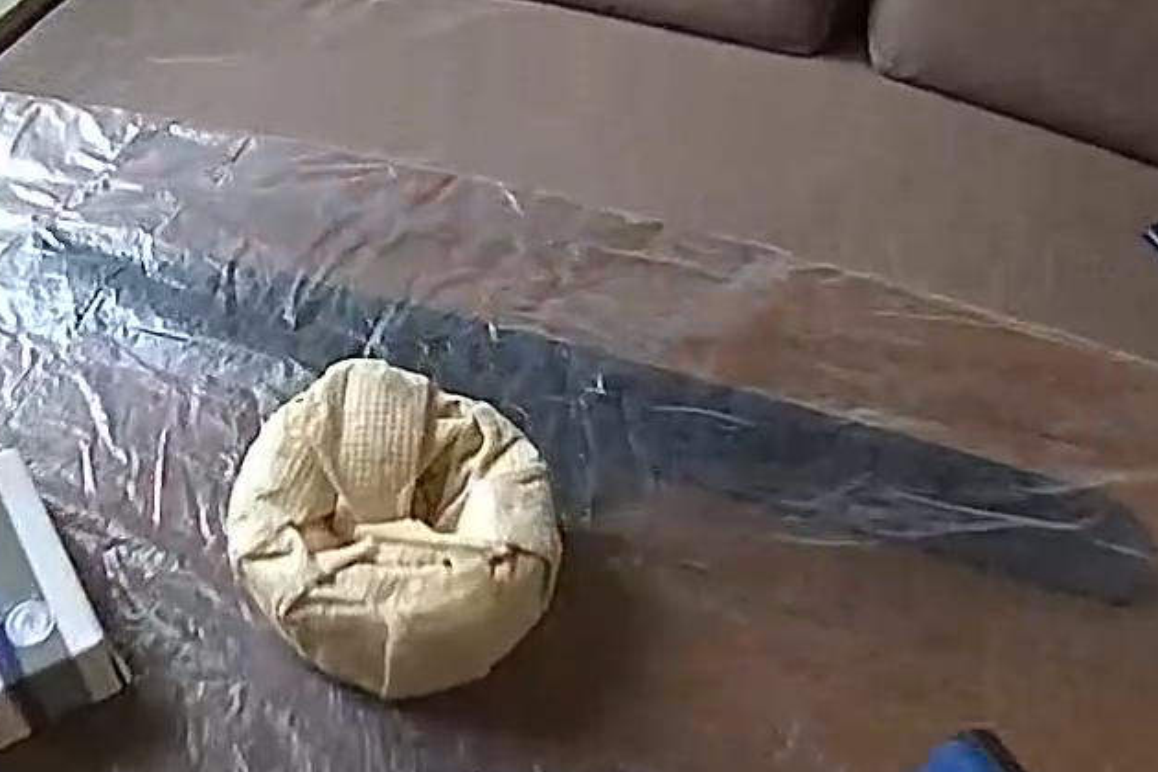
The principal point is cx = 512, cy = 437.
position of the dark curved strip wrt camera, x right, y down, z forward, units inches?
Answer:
(1.1, -0.4, 9.2)
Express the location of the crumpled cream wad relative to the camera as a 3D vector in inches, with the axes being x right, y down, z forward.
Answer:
(-0.4, 0.6, 7.2)
